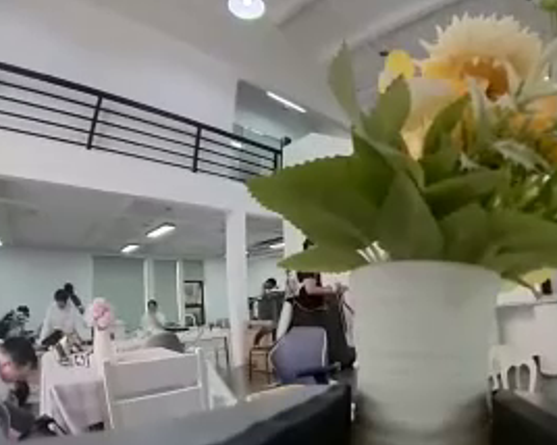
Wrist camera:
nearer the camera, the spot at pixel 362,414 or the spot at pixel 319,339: the spot at pixel 362,414
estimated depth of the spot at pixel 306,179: 4.4 inches
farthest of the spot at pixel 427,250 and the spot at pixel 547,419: the spot at pixel 427,250
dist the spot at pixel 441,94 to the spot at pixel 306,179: 2.2 inches
